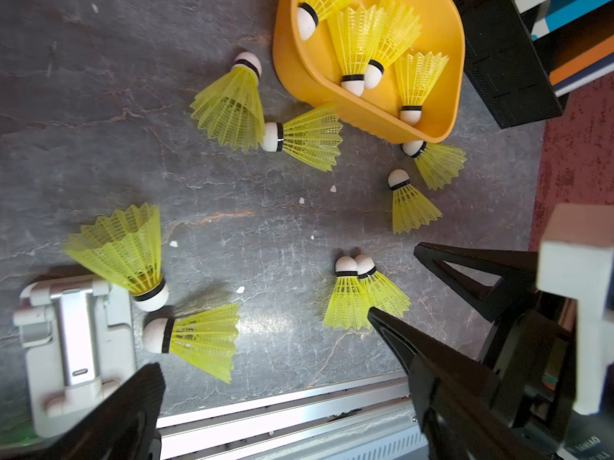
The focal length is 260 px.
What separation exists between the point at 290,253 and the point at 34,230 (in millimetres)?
220

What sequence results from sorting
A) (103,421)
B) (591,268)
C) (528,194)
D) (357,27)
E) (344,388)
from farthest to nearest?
1. (528,194)
2. (344,388)
3. (357,27)
4. (591,268)
5. (103,421)

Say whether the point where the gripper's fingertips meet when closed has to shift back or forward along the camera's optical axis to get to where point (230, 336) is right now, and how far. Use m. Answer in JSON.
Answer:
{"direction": "forward", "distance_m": 0.113}

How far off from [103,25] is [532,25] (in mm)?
532

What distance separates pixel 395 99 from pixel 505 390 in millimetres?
336

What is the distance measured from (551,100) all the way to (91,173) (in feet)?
2.12

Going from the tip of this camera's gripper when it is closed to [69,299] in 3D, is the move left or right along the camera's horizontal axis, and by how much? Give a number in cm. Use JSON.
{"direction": "left", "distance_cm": 16.0}

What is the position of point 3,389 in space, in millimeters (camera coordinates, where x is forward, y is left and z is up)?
(170, 220, -108)

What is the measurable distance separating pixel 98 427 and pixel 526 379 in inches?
7.51

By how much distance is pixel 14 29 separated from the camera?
162mm

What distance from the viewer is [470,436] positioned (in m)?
0.07

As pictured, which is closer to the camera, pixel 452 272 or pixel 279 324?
pixel 452 272

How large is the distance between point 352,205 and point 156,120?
0.24 meters

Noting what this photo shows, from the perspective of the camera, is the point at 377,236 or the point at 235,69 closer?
the point at 235,69

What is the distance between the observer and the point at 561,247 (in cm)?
11.4

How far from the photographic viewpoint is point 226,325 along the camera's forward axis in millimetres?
217

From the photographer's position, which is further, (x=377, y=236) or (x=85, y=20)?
(x=377, y=236)

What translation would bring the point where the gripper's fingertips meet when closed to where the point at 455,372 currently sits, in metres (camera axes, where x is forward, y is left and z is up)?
(0.059, -0.091, -0.026)

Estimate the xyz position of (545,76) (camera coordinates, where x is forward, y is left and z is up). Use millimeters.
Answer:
(424, -362, 220)

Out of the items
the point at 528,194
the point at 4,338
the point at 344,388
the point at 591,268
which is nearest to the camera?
the point at 591,268

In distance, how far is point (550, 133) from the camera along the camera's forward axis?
70.6 centimetres

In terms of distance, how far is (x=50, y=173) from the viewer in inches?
6.98

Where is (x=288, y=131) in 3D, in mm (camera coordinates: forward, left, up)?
(254, 19, 91)

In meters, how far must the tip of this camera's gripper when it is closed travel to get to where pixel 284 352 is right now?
0.22

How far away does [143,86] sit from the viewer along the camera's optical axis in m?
0.21

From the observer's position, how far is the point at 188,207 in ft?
0.76

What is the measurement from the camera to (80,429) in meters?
0.06
